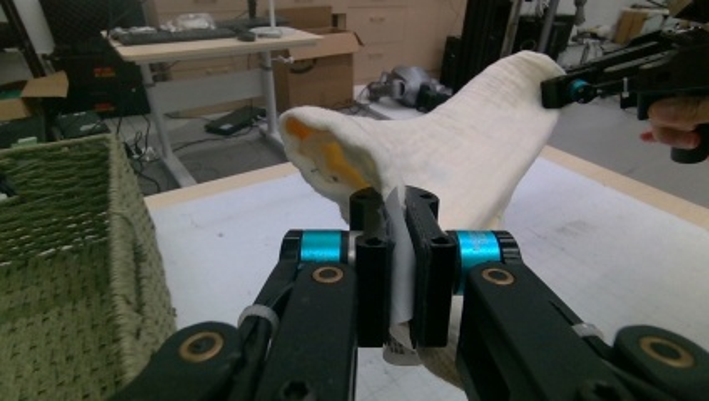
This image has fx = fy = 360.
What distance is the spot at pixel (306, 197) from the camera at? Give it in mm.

490 mm.

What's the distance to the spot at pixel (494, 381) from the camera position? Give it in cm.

6.6 cm.

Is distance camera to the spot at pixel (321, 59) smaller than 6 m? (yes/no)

Yes.

